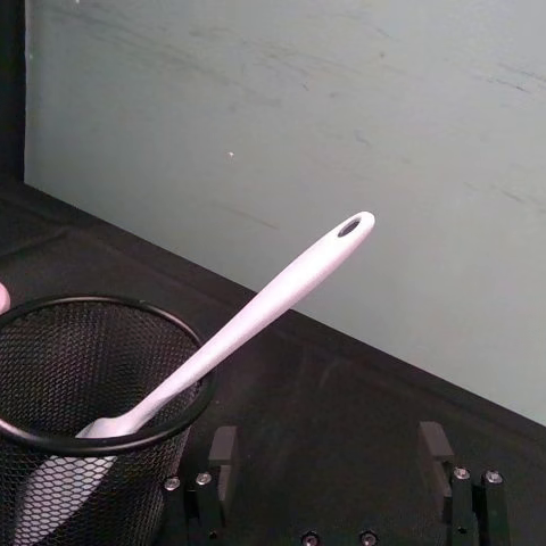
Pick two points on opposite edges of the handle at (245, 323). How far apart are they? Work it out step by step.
True size ≈ 13.2 cm
Edges: (133, 420), (372, 215)
Size in the image = √((372 − 133)² + (420 − 215)²) = 315 px
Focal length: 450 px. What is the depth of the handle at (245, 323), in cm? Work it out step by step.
Distance = focal length × true size / size in the image = 450 × 13.2 / 315 = 18.9 cm
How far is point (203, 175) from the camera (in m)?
0.77
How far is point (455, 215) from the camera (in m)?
0.67
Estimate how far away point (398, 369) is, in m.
0.41
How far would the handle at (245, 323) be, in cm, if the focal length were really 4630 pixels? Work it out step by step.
Distance = focal length × true size / size in the image = 4630 × 13.2 / 315 = 194.0 cm
